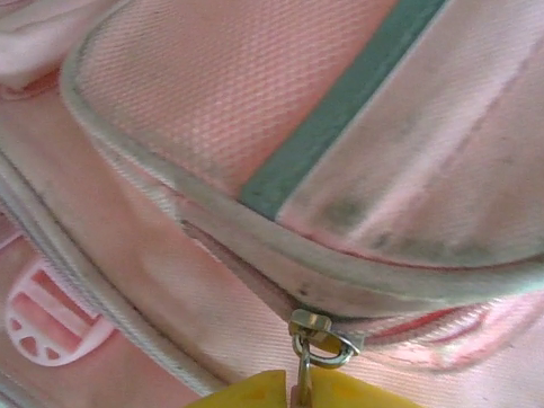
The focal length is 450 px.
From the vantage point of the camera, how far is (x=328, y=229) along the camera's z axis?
7.9 cm

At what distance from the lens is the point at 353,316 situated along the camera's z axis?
0.276 feet

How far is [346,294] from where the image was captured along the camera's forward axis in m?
0.080

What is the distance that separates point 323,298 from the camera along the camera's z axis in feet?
0.271

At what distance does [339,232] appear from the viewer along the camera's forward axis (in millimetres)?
79

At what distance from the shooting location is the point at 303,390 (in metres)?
0.079

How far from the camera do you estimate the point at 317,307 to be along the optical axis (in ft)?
0.278

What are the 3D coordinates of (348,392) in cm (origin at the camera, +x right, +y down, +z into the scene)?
(1.4, 3.4, 7.8)

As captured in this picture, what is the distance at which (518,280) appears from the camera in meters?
0.072

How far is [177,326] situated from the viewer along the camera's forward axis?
115 mm
